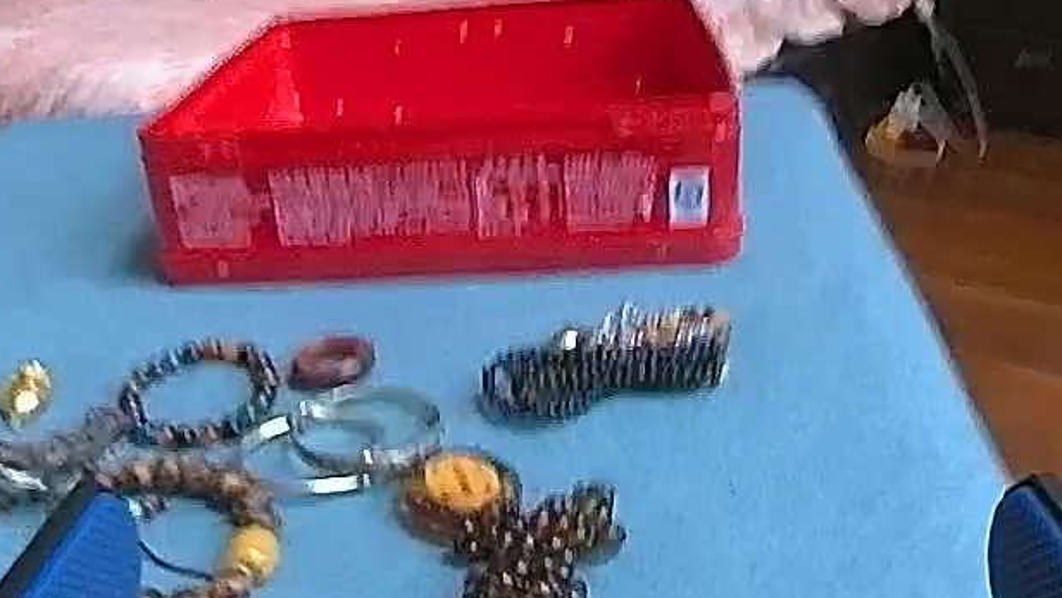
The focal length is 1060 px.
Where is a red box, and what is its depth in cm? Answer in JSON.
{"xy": [559, 133], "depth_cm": 39.3}
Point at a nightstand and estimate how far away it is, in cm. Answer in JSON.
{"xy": [1057, 9], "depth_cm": 191.8}
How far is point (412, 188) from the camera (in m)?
0.401
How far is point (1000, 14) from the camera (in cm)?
199.2
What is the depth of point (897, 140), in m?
1.995
